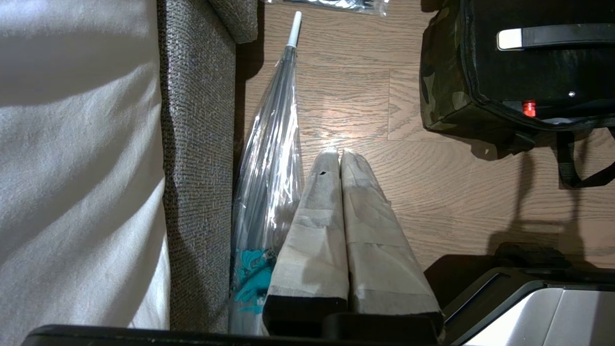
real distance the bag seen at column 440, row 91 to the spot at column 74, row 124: 19.4 inches
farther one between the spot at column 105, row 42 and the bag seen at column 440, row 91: the bag seen at column 440, row 91
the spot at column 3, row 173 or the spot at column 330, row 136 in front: the spot at column 3, row 173
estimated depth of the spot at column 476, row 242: 23.1 inches
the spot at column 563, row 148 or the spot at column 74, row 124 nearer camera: the spot at column 74, row 124
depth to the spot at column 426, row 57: 22.4 inches
